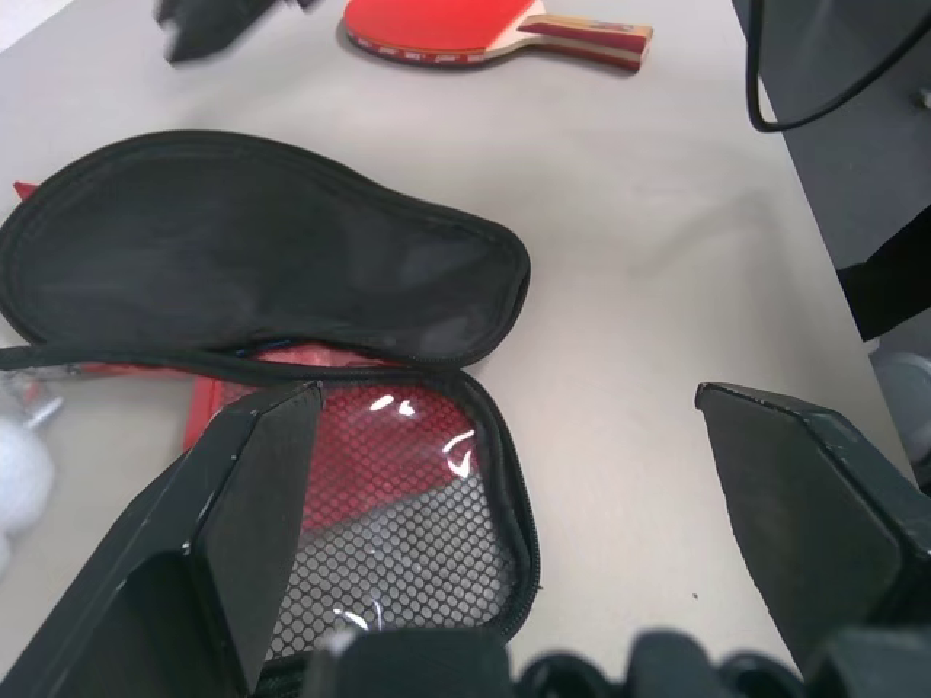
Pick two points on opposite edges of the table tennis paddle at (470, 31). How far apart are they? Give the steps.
True size ≈ 24.4 cm
Edges: (346, 28), (650, 37)
Size in the image = √((650 - 346)² + (37 - 28)²) = 304 px
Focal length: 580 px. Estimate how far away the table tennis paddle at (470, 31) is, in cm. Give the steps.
Depth = focal length × true size / size in the image = 580 × 24.4 / 304 = 46.6 cm
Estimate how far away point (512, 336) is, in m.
0.28
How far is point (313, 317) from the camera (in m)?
0.28
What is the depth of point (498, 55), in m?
0.44
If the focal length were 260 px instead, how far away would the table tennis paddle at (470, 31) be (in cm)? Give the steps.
Depth = focal length × true size / size in the image = 260 × 24.4 / 304 = 20.9 cm
